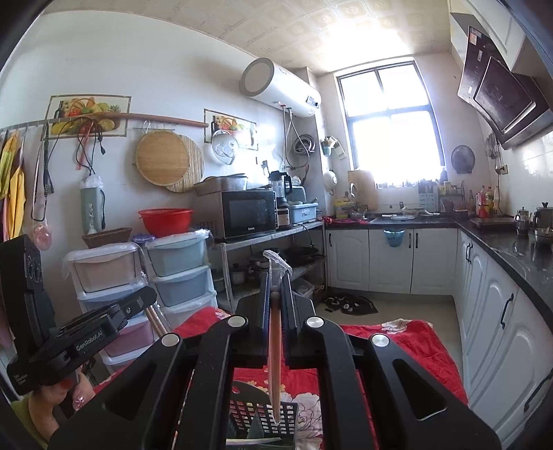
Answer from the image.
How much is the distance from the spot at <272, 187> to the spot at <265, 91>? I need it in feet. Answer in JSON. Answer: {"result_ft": 2.9}
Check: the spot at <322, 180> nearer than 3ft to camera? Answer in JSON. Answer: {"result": false}
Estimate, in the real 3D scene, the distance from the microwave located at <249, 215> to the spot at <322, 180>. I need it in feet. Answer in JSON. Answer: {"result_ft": 4.2}
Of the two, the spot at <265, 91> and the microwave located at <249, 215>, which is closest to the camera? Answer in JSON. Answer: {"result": "microwave located at <249, 215>"}
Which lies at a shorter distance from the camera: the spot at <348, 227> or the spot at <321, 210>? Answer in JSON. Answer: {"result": "spot at <348, 227>"}
